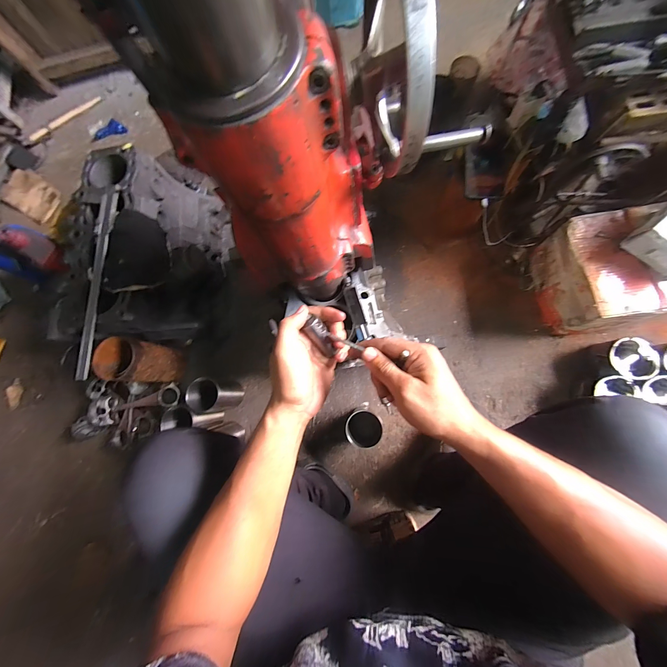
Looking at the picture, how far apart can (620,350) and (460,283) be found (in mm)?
361

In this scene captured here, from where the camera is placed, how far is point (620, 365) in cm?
61.1

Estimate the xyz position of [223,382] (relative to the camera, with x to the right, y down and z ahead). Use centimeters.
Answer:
(-30.0, 13.3, 77.6)

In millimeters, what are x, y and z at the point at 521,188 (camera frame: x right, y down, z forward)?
(487, -376, 736)

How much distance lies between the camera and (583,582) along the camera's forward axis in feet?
0.844

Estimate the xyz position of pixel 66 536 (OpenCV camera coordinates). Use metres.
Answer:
(-0.703, 0.535, 0.748)

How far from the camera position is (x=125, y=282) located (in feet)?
1.827

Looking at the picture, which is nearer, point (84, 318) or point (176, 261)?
point (84, 318)

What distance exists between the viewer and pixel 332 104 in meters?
0.180

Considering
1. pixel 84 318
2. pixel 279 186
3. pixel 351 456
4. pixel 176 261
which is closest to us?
pixel 279 186

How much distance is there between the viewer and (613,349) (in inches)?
24.42

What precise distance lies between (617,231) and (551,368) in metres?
0.315

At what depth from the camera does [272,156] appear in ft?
0.590

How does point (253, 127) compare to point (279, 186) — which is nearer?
point (253, 127)

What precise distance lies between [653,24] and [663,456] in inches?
23.54

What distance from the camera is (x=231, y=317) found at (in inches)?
32.81

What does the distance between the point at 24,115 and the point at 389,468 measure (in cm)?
170.4

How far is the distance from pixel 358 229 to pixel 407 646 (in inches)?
18.71

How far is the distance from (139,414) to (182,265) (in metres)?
0.433

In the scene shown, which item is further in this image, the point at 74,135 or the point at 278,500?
the point at 74,135

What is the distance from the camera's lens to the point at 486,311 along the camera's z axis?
2.421ft

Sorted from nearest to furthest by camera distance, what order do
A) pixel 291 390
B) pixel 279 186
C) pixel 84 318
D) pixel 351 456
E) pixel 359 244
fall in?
pixel 279 186
pixel 291 390
pixel 359 244
pixel 84 318
pixel 351 456

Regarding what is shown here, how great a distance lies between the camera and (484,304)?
0.741m
